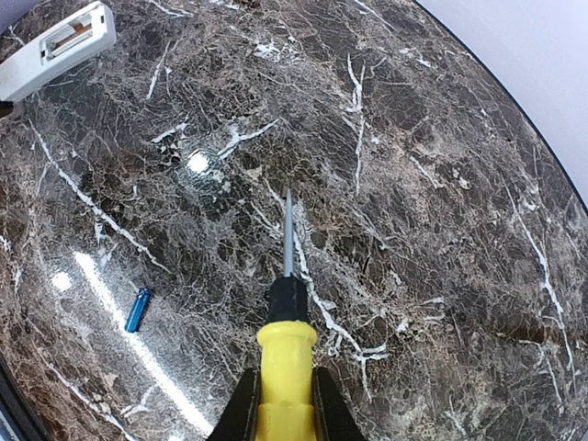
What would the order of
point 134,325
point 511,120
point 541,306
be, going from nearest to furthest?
point 134,325, point 541,306, point 511,120

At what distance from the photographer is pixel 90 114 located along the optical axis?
29.5cm

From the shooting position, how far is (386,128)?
0.307m

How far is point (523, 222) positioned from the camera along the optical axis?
29.8 centimetres

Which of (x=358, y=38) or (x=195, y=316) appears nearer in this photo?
(x=195, y=316)

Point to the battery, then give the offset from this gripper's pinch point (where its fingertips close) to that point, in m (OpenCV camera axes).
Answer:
(138, 310), offset (-0.131, 0.027, 0.159)

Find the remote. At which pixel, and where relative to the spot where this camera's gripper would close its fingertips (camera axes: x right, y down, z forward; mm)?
[55, 41], offset (-170, -184, 69)

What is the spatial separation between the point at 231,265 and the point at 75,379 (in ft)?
0.675

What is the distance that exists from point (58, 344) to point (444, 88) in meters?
0.515

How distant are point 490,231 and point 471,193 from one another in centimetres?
4.6

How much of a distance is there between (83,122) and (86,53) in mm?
155

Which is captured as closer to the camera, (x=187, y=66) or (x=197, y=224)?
(x=197, y=224)

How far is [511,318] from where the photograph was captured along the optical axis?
0.904 ft

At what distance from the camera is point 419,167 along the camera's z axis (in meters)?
0.301

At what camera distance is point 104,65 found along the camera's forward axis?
0.308 metres

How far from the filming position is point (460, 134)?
0.313 metres

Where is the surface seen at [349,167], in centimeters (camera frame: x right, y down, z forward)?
(6.2, -5.2, 29.6)

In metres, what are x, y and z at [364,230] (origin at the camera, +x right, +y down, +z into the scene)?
(0.073, 0.008, 0.285)

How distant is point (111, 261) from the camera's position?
26.6 cm
